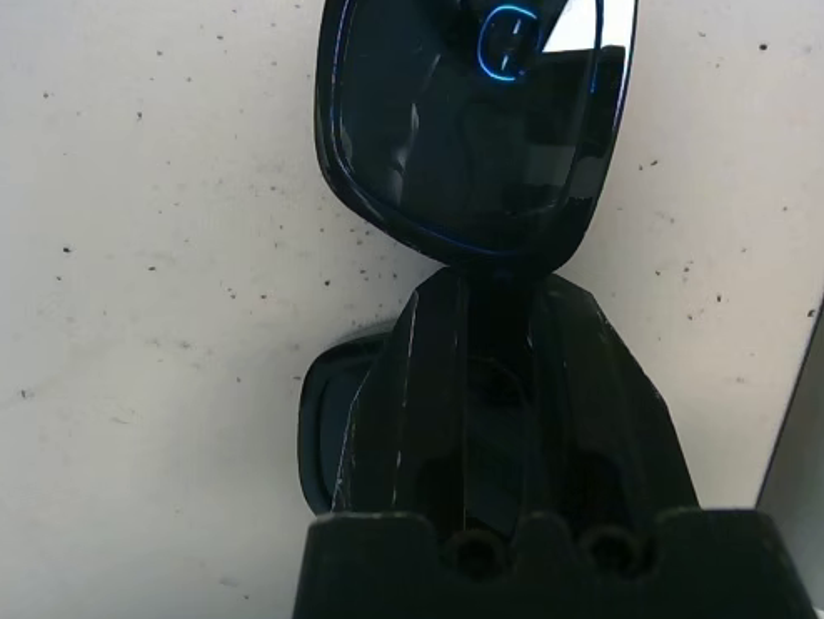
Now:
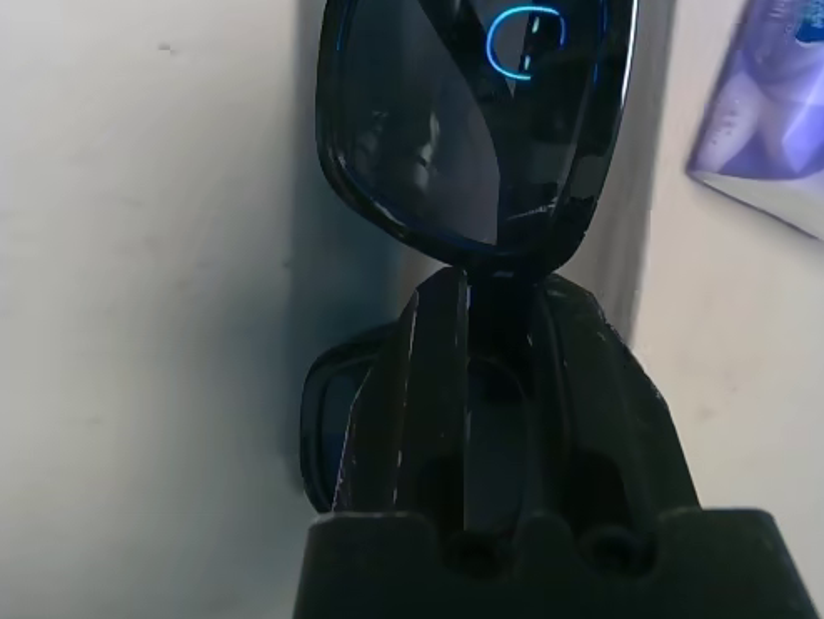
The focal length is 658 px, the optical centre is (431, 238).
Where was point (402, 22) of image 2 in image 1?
moved
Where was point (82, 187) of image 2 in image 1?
[626, 191]
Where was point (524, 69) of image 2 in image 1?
moved
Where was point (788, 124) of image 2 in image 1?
out of view
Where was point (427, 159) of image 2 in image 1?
moved
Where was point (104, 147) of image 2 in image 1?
[659, 150]
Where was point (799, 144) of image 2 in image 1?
out of view
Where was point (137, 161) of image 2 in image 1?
[687, 169]
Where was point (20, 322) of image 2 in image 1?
hidden
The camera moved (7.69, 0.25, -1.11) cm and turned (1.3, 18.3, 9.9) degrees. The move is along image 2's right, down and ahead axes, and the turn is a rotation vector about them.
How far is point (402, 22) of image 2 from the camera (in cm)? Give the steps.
In image 1: it moved, so can't triangulate
Depth by eye ≈ 11.1 cm
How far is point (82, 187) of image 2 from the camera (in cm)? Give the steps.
In image 1: (626, 191)
Lens distortion: small
With the camera's turn undone = (626, 191) rotated by (-1.3, -18.3, -9.9) degrees = (402, 194)
Parallax in x = 402 - 82 = 320 px
Pixels from centre = 402 - 431 = -29 px
Depth = (focal length * move right - pixels from centre * move ahead) / parallax = (658 * 7.69 - (-29) * (-1.11)) / 320 = (5060.02 - 32.19) / 320 = 5027.83 / 320 = 15.7 cm
